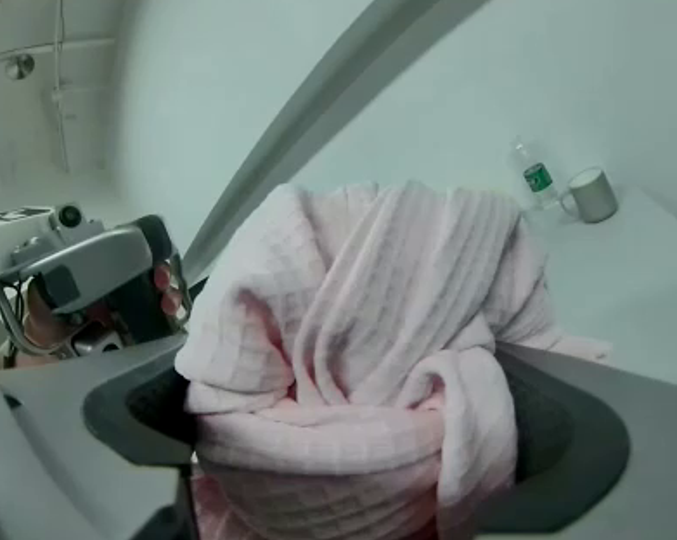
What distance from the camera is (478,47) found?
494 mm

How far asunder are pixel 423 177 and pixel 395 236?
83.7 centimetres

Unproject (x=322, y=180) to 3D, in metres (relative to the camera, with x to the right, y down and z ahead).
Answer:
(-0.067, -0.370, 1.039)

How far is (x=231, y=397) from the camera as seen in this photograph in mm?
66

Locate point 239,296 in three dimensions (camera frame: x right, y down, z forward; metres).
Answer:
(-0.026, 0.008, 0.067)

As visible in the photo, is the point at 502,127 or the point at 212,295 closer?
the point at 212,295

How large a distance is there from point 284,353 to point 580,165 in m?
0.870

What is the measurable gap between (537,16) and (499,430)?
2.873 ft

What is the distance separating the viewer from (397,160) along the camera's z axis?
2.688ft

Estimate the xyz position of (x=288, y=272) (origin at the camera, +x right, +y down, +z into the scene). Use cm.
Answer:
(-1.3, 0.1, 6.8)

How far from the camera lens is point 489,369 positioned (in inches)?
2.54

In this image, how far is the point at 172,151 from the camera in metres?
1.309

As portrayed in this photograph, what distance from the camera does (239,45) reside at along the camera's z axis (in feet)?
2.330

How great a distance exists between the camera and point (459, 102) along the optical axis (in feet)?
2.009

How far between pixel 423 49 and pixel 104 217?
338.0 cm

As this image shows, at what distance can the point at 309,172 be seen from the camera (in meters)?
1.054

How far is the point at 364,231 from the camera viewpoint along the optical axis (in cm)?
7.1

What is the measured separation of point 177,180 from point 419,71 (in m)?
1.513

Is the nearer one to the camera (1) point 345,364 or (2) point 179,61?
(1) point 345,364

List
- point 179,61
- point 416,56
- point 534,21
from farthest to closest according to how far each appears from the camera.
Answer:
1. point 179,61
2. point 416,56
3. point 534,21

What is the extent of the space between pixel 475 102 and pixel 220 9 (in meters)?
1.023

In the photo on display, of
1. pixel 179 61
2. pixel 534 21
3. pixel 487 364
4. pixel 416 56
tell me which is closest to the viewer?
pixel 487 364
